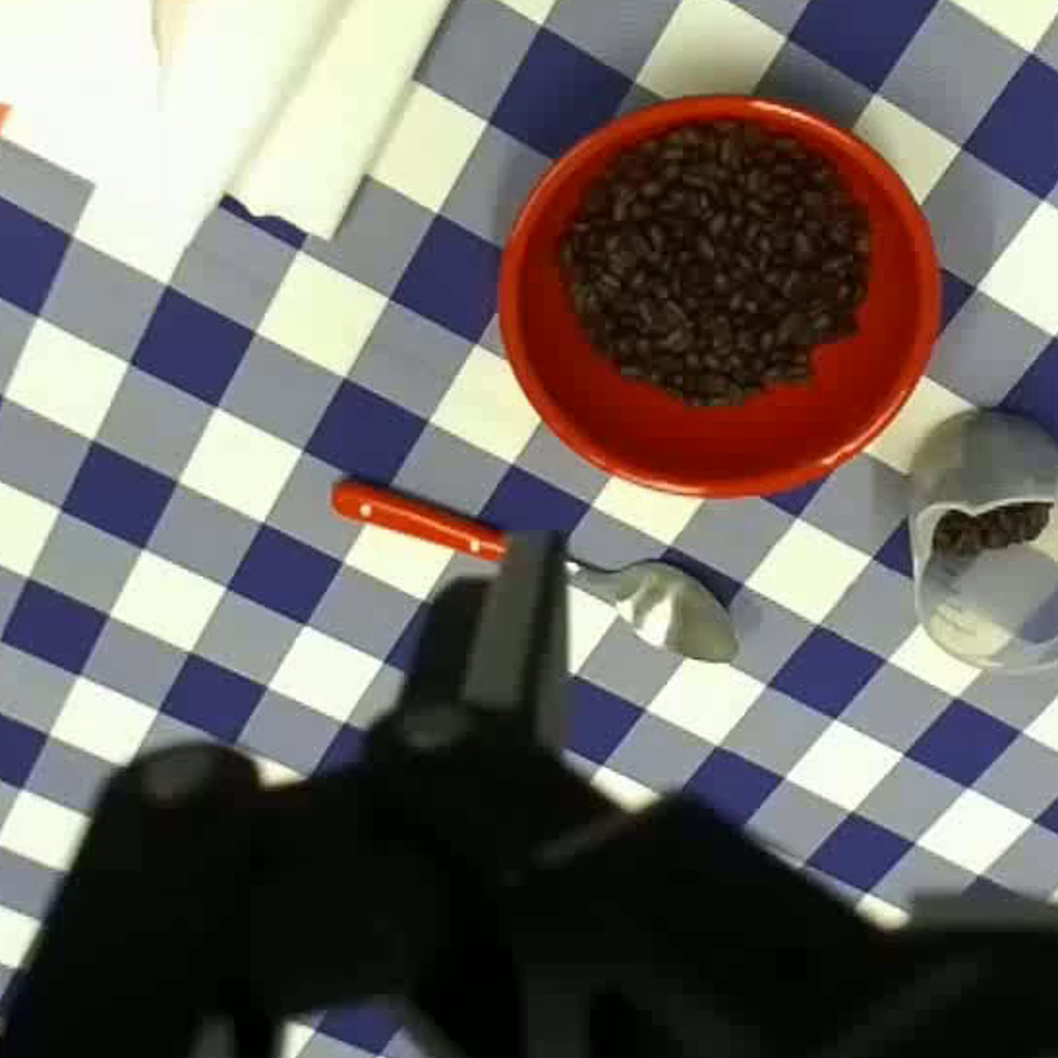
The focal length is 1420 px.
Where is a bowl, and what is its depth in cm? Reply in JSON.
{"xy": [755, 447], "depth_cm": 57.8}
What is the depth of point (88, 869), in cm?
9.9
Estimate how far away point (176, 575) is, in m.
0.66
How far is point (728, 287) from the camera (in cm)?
55.9
